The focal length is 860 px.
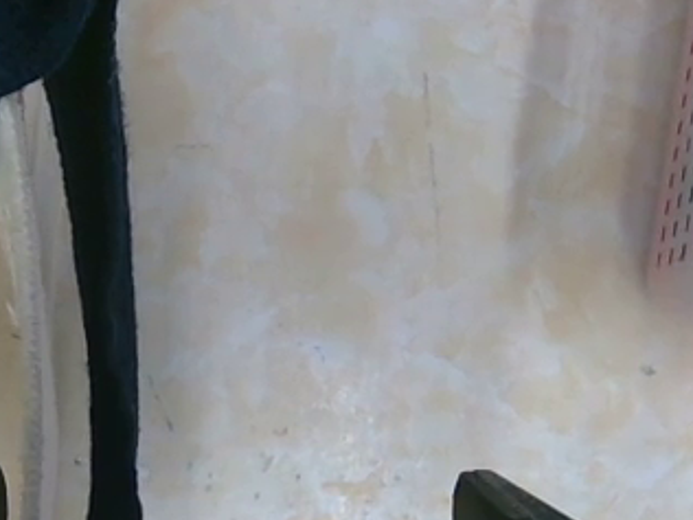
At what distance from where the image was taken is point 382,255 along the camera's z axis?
1.152ft

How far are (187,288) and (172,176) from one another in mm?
44

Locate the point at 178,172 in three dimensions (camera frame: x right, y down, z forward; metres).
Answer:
(-0.066, -0.034, 0.336)

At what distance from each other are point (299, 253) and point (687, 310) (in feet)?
0.544

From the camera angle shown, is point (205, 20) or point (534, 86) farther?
point (534, 86)

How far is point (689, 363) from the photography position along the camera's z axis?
14.81 inches

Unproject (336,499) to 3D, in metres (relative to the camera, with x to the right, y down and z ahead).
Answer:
(-0.004, 0.096, 0.340)

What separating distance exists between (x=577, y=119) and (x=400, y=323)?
0.367 ft

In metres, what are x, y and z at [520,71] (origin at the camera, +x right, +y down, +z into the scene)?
(0.069, -0.075, 0.369)

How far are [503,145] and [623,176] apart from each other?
0.053 metres

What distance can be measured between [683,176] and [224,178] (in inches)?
6.84

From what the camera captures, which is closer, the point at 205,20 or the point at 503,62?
the point at 205,20

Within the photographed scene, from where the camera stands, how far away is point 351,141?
0.352 m

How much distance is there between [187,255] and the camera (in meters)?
0.335

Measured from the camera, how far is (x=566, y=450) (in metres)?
0.362

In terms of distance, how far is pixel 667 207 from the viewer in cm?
36.0

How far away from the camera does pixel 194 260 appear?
335 mm

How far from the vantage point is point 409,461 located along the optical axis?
34.7cm

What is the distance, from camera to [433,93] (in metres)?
0.360

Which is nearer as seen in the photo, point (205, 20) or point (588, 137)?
point (205, 20)

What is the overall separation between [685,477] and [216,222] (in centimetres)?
22.5
